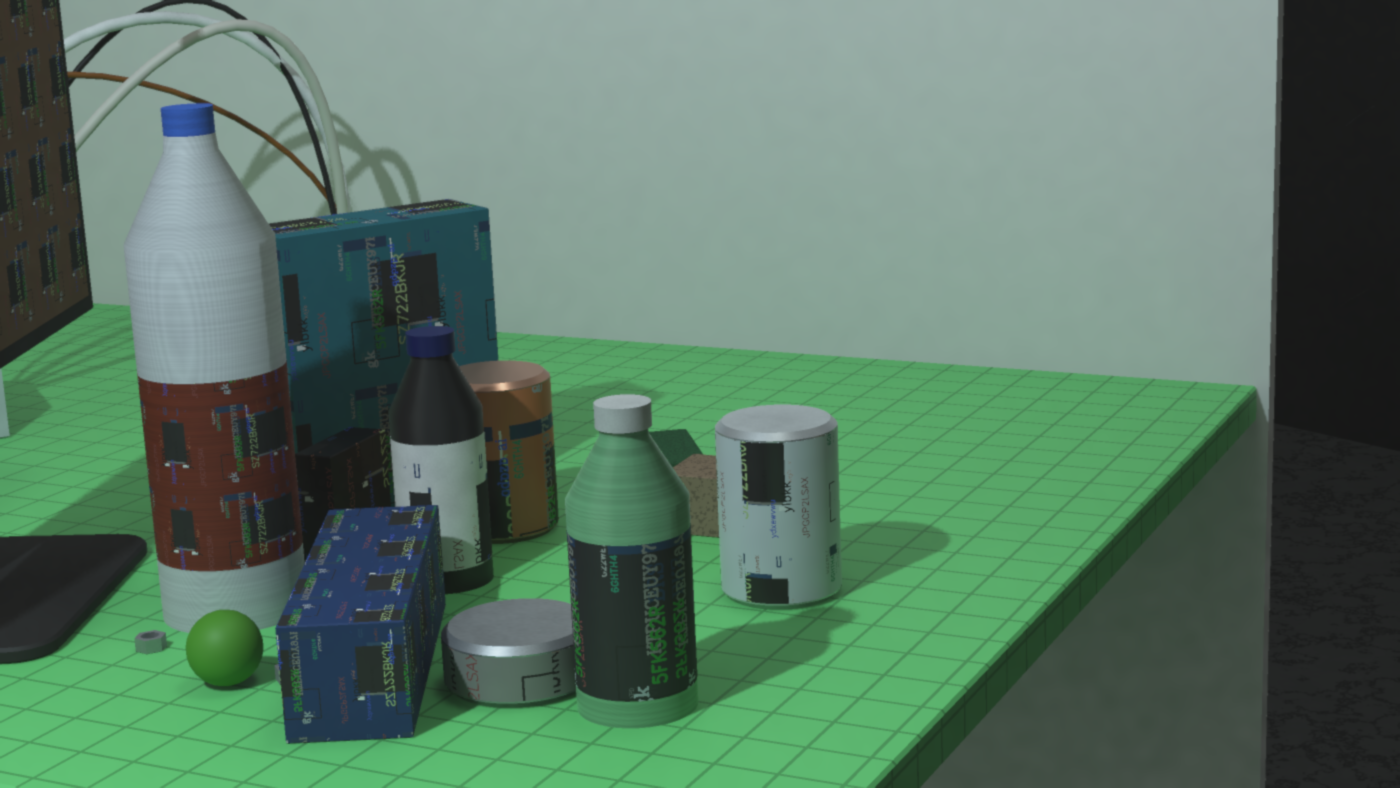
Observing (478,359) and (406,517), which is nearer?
(406,517)

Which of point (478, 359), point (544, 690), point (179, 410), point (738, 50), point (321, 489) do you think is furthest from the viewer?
point (738, 50)

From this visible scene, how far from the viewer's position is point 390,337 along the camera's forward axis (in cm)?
152.6

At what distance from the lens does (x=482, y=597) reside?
53.78 inches

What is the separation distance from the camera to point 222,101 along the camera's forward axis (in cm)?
218.9

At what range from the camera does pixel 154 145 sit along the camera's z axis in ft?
7.35

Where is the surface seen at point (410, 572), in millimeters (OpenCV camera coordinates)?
(-159, 98, 1213)

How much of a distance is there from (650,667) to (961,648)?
20.0 centimetres

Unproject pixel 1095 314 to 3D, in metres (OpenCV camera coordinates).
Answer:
(0.330, -0.066, 1.838)

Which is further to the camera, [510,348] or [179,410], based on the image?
[510,348]

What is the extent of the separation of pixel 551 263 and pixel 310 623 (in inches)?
37.66

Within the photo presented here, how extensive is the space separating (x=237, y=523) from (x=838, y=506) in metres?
0.36

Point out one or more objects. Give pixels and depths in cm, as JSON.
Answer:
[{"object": "ball", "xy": [224, 647], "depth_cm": 121.6}, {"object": "nut", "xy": [150, 642], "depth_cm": 129.2}]

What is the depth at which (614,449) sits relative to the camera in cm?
113.6

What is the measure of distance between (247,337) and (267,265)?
4.4cm

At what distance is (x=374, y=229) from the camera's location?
150.4cm

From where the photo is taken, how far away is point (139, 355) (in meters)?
1.30

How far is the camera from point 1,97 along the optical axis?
4.759 ft
